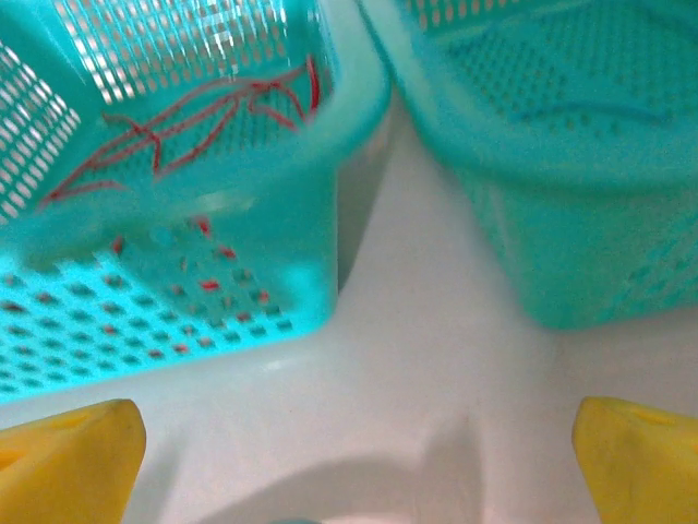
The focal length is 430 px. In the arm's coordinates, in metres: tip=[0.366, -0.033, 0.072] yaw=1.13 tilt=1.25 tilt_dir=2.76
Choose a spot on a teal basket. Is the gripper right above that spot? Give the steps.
Teal basket: pixel (558, 106)
Going straight down, the gripper lands at: (391, 501)
Offset right in the picture ≈ 0.115 m
Offset up in the picture ≈ 0.197 m
Picture right, in the arm's axes = (cos(yaw), sin(yaw)) = (cos(1.13), sin(1.13)) = (0.427, 0.904)
Picture up, in the arm's axes = (-sin(yaw), cos(yaw)) = (-0.904, 0.427)
Move = offset right · picture right + offset up · picture up = 0.115 · (0.427, 0.904) + 0.197 · (-0.904, 0.427) = (-0.129, 0.188) m
Target = tip + move = (0.366, -0.033) + (-0.129, 0.188) = (0.237, 0.155) m
Length of the move = √((-0.129)² + 0.188²) = 0.228 m
Lined up (within 0.02 m)? 0.228 ≥ 0.02, so no
